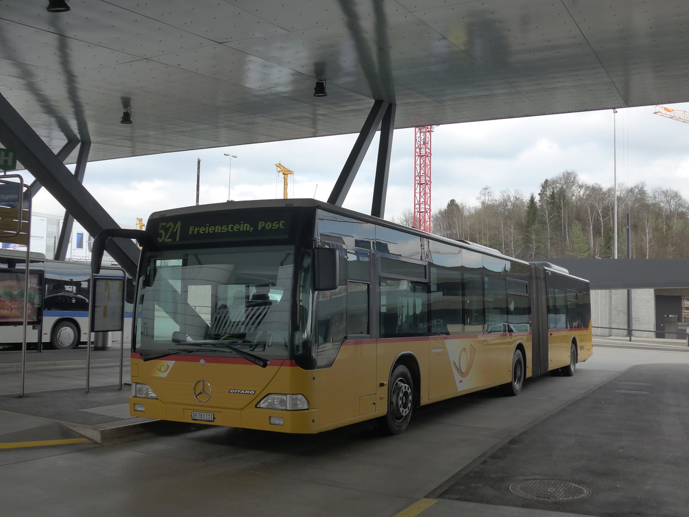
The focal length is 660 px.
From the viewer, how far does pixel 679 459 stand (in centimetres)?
802

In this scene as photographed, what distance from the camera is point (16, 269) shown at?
20.1m

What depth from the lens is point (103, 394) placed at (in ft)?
37.7

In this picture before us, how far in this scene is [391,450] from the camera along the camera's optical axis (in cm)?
836

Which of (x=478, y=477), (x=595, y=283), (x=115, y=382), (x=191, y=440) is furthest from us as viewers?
(x=595, y=283)

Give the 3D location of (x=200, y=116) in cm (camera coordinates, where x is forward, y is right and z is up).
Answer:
(1556, -339, 335)

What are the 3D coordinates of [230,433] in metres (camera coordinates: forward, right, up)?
(9.31, -1.61, -2.47)

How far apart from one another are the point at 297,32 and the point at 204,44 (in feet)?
5.47

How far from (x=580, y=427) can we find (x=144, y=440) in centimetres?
650

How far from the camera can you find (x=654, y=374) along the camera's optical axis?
2053 centimetres

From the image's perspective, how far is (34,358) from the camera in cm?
1806

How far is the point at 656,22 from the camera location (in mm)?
9664

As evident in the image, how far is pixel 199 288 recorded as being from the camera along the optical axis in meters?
7.77

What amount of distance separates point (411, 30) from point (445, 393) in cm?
575

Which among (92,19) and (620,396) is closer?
(92,19)

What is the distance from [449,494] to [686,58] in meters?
8.97

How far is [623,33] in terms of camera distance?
10.1 m

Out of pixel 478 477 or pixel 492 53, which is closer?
pixel 478 477

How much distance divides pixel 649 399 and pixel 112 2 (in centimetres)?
1272

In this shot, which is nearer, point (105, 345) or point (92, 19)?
point (92, 19)

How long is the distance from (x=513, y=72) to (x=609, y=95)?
8.46 ft

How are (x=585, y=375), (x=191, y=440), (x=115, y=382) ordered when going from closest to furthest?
(x=191, y=440)
(x=115, y=382)
(x=585, y=375)

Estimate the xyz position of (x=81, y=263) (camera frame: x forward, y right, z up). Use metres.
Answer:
(22.88, -9.12, -0.17)
